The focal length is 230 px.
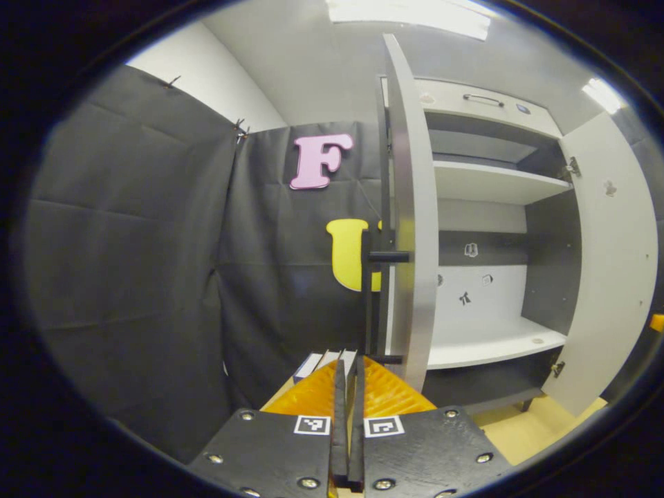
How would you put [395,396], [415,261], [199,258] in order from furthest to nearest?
[199,258] > [415,261] > [395,396]

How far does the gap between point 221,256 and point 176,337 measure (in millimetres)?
509

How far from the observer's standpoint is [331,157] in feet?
3.255

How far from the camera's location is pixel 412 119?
0.127m

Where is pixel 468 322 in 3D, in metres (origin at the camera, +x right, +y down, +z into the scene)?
(0.437, 0.270, 0.579)

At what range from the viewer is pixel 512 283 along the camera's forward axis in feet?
1.834

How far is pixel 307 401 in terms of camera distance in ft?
0.261

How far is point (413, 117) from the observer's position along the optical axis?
0.416ft

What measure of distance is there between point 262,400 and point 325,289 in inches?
37.63

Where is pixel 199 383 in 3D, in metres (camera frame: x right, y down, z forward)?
(-0.680, 0.747, 0.758)

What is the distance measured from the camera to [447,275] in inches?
23.80

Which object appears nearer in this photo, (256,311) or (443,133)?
(443,133)

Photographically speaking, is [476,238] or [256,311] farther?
[256,311]

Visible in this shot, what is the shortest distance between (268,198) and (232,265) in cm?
40.5

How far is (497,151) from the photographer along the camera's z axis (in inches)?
20.28

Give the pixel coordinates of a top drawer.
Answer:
(483, 100)

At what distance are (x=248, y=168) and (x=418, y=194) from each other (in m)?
1.107

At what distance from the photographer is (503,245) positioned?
0.572m
